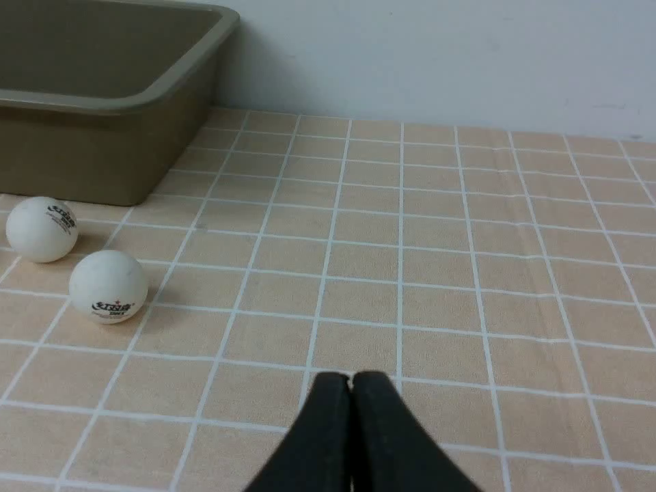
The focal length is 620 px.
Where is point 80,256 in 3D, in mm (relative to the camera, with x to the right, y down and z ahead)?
(-158, 7, 397)

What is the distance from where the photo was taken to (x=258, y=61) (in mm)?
574

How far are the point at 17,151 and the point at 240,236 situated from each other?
15.9cm

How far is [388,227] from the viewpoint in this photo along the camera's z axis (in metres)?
0.439

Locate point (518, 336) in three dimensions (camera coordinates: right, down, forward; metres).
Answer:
(0.108, 0.051, 0.351)

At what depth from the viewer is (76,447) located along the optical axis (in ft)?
0.921

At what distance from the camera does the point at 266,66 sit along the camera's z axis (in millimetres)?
577

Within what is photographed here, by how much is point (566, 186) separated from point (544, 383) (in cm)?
22.3

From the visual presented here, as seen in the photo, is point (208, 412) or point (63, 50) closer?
point (208, 412)

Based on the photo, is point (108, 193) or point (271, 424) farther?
point (108, 193)

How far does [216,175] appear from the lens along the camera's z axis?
49.1cm

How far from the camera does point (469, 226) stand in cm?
44.4

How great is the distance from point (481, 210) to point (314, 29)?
22.4cm

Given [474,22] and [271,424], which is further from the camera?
[474,22]

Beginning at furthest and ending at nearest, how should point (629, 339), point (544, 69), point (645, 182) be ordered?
point (544, 69) > point (645, 182) > point (629, 339)

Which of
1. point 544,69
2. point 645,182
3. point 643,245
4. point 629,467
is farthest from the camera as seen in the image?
point 544,69

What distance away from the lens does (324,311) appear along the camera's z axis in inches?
14.29

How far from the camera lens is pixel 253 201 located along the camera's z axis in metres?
0.463

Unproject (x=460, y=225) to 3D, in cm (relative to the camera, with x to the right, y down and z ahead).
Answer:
(9.5, -1.5, 44.6)

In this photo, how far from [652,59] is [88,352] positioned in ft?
1.614

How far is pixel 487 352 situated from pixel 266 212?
0.630 ft

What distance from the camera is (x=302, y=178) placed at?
49.4 centimetres
